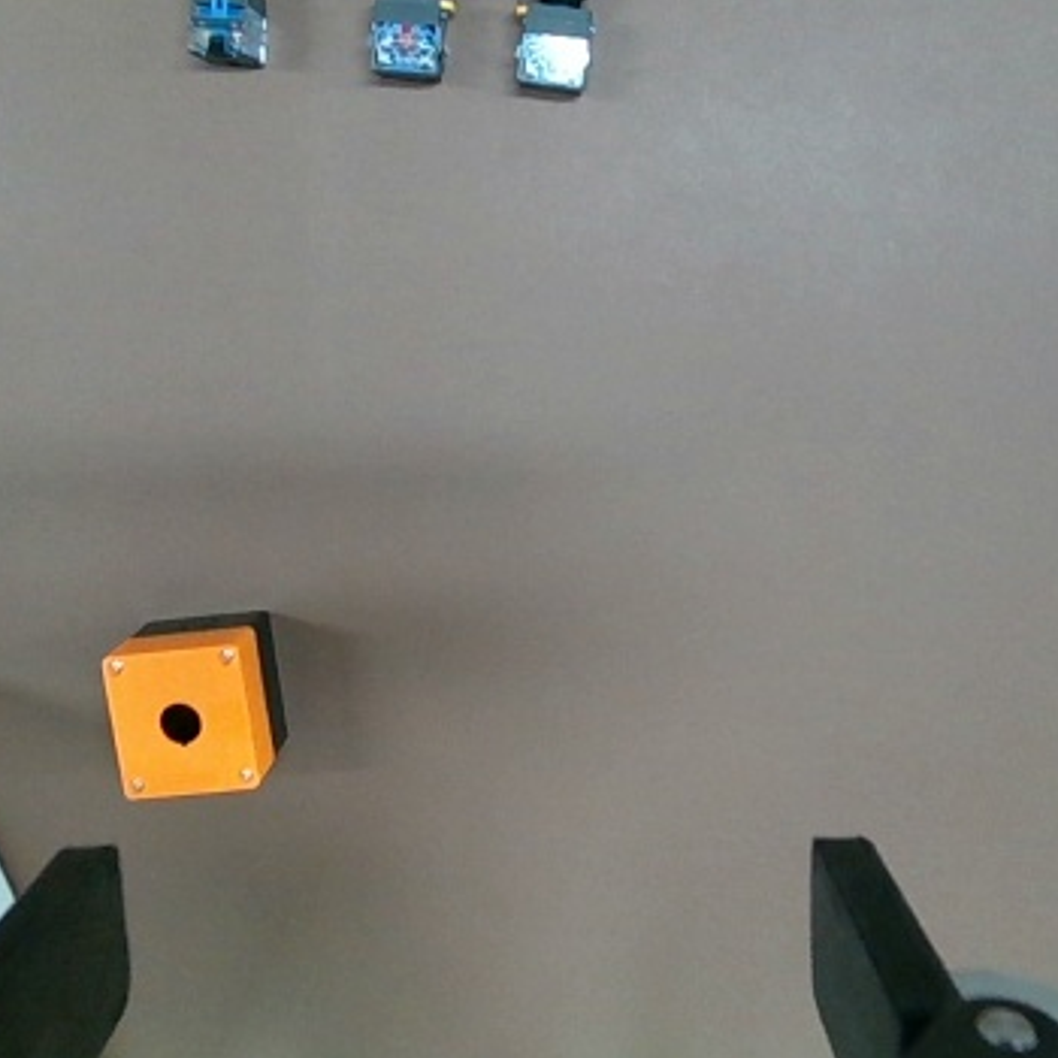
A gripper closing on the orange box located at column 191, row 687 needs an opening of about 8.6 cm.
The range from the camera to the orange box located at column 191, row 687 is 59.4 cm.
